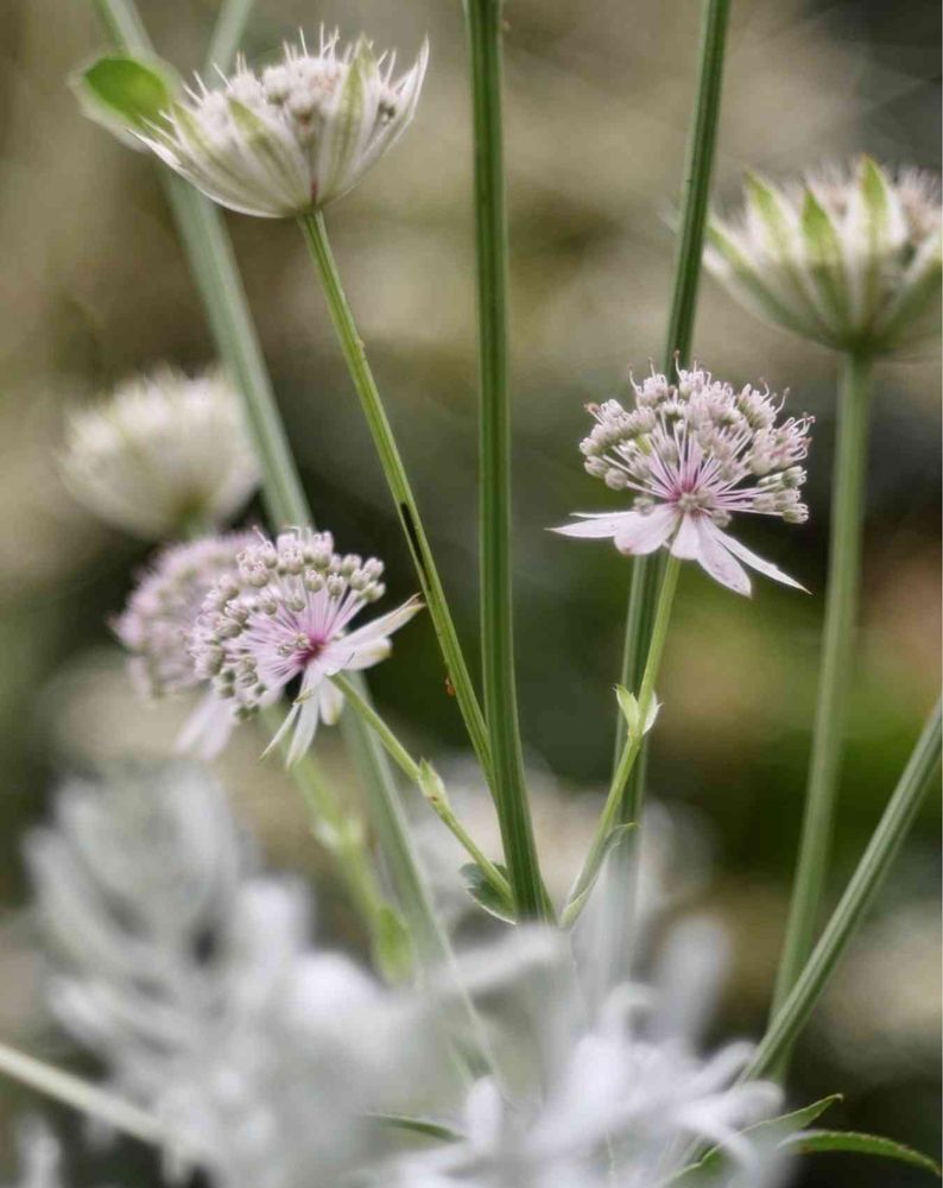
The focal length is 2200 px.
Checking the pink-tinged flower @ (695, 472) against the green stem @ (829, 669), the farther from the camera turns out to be the green stem.
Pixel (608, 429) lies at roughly twenty centimetres from the camera.
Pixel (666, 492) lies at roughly twenty centimetres from the camera.
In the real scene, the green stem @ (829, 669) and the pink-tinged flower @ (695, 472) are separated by six centimetres, point to point.
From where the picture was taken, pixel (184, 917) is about twenty-three centimetres away.
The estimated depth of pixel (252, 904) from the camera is twenty-two centimetres.
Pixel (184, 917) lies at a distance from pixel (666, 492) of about seven centimetres.
